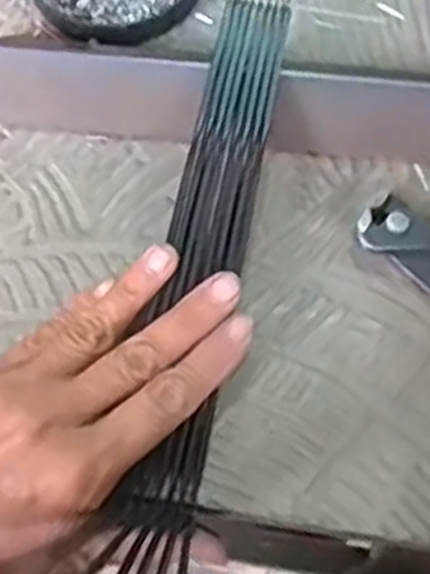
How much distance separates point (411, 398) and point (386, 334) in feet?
0.09

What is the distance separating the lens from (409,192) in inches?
14.72

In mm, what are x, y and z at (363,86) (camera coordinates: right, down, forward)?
(64, -86, 365)

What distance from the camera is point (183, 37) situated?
41.1cm

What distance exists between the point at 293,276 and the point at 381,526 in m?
0.10

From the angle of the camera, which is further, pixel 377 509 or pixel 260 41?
pixel 260 41

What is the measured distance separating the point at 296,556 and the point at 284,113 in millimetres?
710

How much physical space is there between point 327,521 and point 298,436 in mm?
32

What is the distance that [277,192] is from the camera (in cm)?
37.6

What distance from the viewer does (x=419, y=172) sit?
14.92 inches

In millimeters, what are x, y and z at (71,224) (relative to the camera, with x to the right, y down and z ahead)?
(-60, -27, 373)

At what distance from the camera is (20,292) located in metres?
0.36

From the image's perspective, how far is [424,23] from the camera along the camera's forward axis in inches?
16.01

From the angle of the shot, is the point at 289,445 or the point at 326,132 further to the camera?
the point at 326,132

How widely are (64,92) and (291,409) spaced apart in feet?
0.56

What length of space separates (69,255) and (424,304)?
148mm

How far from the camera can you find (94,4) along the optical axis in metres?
0.40

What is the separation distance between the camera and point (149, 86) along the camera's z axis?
0.37m

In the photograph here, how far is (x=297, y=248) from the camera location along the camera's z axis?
36.6 centimetres

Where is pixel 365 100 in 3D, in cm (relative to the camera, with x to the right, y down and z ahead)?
(6.5, -8.0, 36.8)
